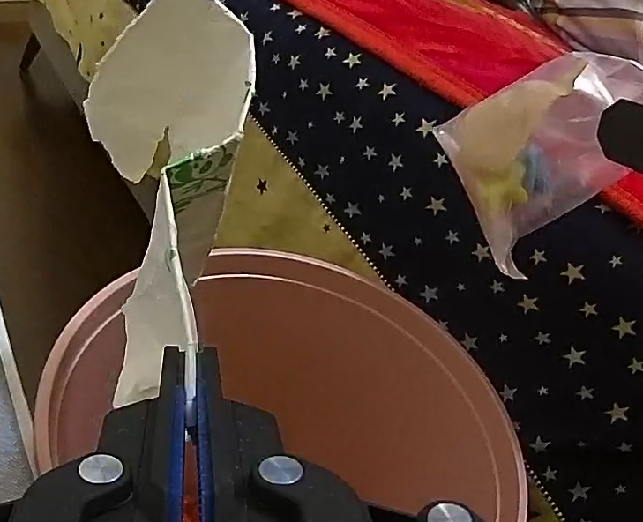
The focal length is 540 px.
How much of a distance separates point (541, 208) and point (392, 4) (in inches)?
12.31

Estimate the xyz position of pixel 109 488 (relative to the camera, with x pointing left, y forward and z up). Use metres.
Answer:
(0.029, 0.071, -0.034)

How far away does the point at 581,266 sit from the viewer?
263mm

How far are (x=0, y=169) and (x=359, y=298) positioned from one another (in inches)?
32.40

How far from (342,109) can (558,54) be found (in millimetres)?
381

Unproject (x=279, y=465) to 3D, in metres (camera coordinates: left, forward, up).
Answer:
(0.005, 0.081, -0.032)

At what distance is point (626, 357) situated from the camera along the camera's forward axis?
0.249 m

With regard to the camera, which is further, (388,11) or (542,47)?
(542,47)

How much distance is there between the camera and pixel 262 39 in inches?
16.27

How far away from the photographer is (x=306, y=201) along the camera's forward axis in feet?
1.325

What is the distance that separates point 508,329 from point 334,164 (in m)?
0.165

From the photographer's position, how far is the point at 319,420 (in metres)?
0.385

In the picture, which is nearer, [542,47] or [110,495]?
[110,495]

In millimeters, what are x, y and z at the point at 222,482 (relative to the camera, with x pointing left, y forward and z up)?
(14, 80, -35)

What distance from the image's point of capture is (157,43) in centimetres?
14.7

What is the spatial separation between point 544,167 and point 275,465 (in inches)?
4.98

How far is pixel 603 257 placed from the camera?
0.255 meters

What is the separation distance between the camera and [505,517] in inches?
9.95

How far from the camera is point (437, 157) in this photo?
0.318m

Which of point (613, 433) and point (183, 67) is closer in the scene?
point (183, 67)

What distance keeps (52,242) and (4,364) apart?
663 mm

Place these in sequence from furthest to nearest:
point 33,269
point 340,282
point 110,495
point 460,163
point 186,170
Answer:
point 33,269 → point 340,282 → point 460,163 → point 186,170 → point 110,495

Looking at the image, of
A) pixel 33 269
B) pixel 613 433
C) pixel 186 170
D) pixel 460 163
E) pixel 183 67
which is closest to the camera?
pixel 186 170
